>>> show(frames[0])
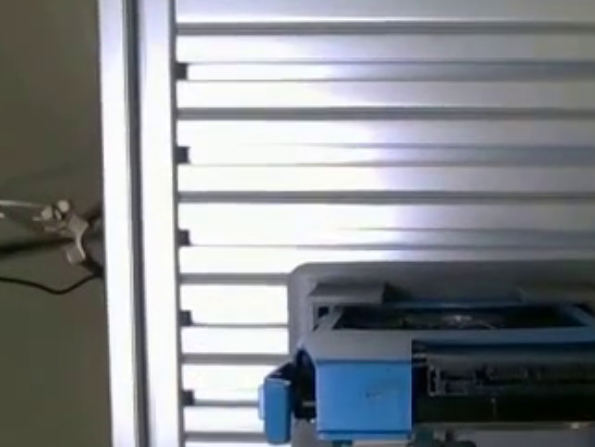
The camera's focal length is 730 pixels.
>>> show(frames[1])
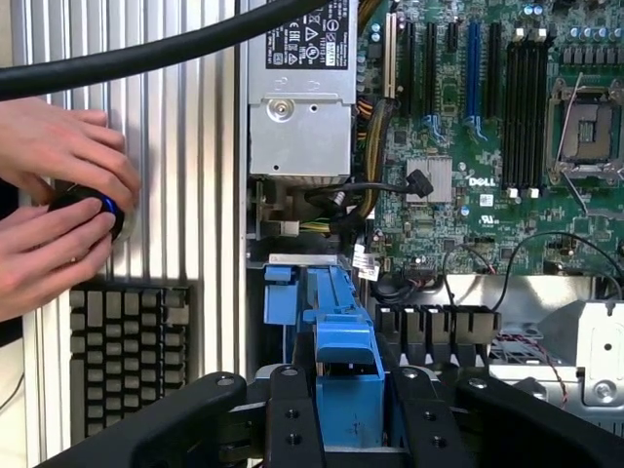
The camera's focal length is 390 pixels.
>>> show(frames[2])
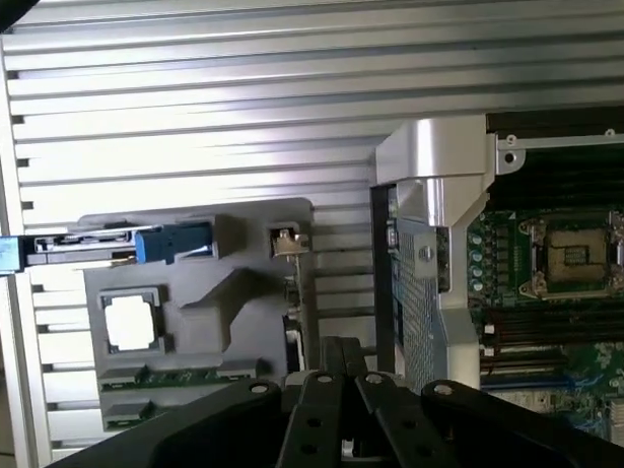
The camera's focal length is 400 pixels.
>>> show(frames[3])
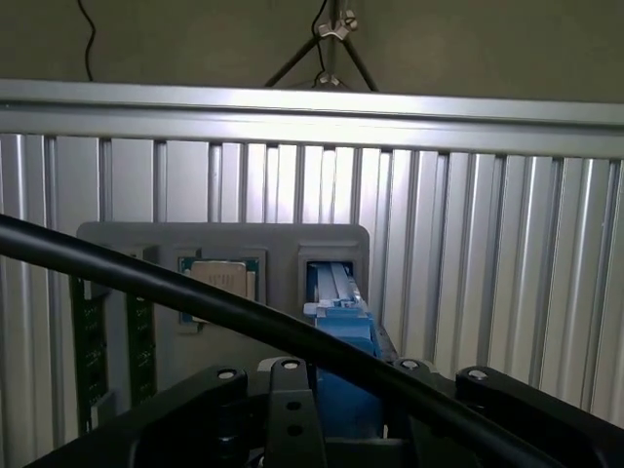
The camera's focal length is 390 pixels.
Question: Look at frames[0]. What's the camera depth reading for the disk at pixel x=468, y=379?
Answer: Estimated at 19.3 centimetres.

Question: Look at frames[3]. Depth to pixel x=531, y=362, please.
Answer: The depth is 28.0 centimetres.

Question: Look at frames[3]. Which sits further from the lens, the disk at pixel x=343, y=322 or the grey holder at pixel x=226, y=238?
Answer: The grey holder, it's more distant.

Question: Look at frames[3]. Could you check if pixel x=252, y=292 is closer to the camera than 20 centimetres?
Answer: No.

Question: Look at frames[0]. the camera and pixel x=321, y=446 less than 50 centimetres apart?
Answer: Yes.

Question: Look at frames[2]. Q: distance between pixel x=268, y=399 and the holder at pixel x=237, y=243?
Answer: ~27.3 centimetres

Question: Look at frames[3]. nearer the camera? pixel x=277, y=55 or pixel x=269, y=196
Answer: Pixel x=269, y=196 is in front.

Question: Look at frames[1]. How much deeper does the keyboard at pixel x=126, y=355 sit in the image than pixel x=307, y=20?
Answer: Approximately 16.4 centimetres.

